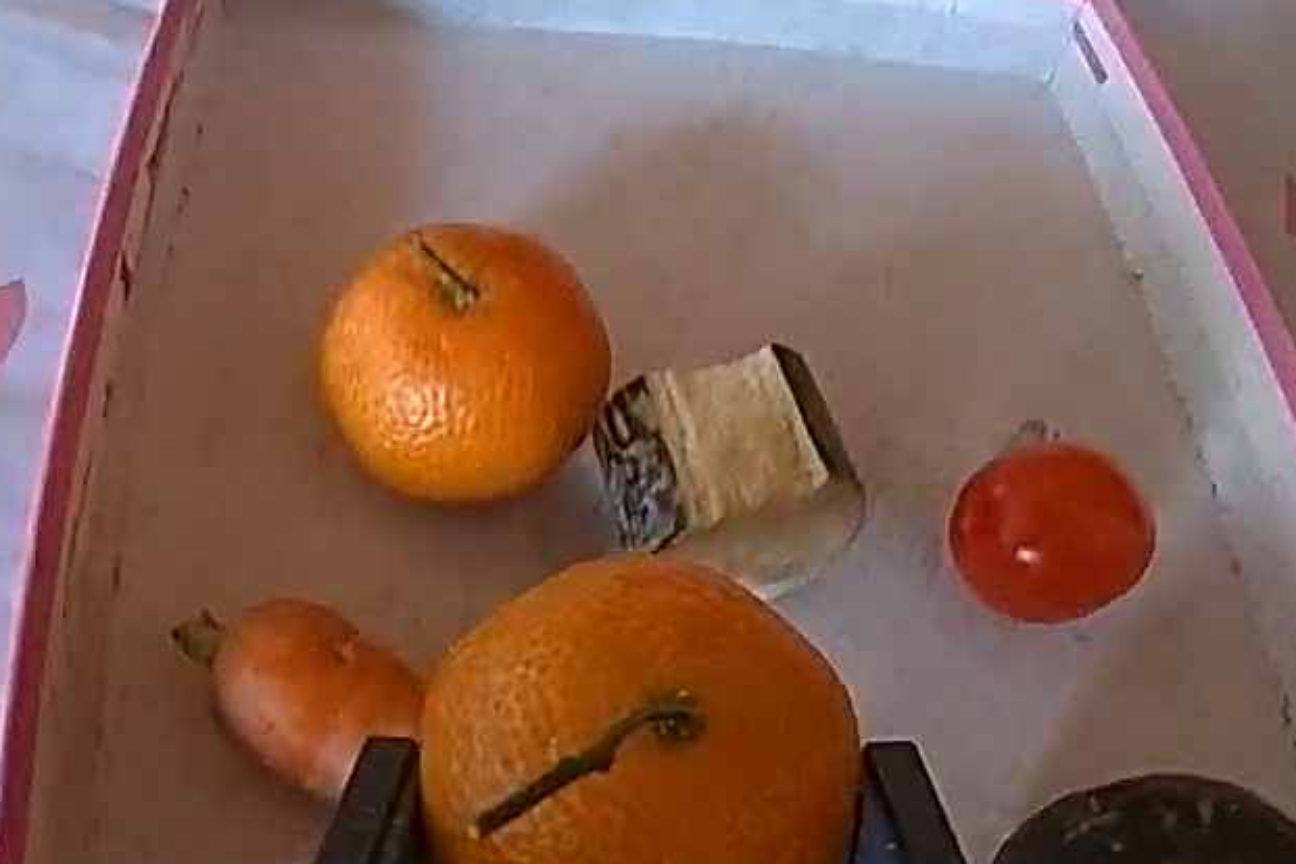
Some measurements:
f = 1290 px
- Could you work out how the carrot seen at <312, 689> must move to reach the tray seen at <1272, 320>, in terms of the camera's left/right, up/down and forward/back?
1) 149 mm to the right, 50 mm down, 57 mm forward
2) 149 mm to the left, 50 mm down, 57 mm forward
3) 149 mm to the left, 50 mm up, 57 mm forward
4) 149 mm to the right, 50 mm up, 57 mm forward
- 4) 149 mm to the right, 50 mm up, 57 mm forward
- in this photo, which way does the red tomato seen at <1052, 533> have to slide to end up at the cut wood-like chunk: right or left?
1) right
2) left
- 2) left
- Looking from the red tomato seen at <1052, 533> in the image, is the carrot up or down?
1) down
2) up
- 1) down
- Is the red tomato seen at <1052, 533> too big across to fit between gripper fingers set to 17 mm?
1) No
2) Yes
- 2) Yes
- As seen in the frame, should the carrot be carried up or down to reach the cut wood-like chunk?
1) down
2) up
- 2) up
